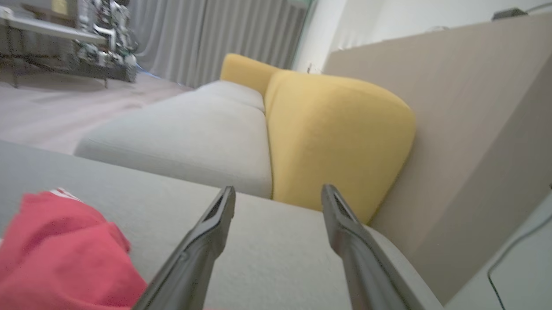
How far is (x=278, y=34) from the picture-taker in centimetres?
348.5

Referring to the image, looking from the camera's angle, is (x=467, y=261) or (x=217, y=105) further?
(x=217, y=105)

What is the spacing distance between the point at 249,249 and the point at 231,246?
0.091ft

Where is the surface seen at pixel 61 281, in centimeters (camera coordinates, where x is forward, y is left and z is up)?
(14.3, 15.6, -9.2)

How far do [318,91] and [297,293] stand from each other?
508 millimetres

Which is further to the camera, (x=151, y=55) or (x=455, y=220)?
(x=151, y=55)

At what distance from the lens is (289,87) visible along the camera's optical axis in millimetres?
1124

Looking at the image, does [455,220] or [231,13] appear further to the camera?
[231,13]

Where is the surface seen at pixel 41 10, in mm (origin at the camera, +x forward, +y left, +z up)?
(2069, 2306, 1435)

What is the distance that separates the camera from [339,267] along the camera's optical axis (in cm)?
34.6

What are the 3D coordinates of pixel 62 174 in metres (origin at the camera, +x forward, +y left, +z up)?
(0.350, 0.359, -0.032)

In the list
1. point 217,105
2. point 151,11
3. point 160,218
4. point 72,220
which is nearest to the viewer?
point 72,220

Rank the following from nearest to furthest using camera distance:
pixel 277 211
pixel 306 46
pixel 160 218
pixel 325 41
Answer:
pixel 160 218 < pixel 277 211 < pixel 325 41 < pixel 306 46

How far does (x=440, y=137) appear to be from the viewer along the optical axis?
53.8cm

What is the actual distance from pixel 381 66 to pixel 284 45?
2964mm

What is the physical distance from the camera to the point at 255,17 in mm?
3394

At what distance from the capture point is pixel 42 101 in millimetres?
1469

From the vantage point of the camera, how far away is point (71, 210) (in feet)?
0.731

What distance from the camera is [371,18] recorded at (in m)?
1.673

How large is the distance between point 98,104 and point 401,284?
7.412 ft

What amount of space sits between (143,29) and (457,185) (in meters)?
4.226

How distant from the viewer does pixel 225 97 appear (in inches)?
62.45

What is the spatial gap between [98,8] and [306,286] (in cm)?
320.8
